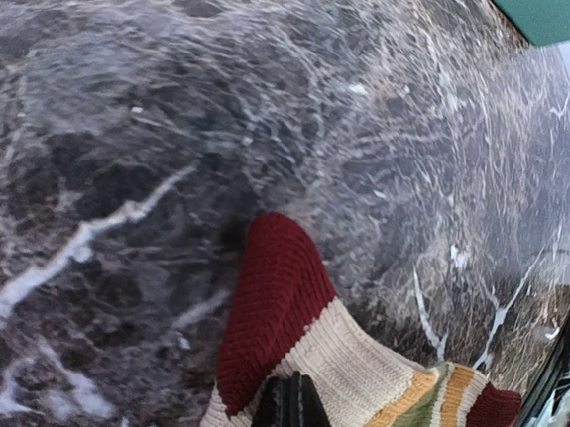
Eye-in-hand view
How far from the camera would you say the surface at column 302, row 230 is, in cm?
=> approx. 9.6 centimeters
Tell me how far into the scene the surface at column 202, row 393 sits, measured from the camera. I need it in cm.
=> approx. 8.6 centimeters
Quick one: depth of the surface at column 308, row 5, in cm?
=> approx. 11.2 centimeters
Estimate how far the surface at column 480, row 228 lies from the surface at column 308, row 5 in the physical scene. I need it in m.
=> approx. 0.139 meters
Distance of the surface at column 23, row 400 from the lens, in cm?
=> approx. 6.1 centimeters
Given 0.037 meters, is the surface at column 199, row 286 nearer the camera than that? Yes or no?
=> no
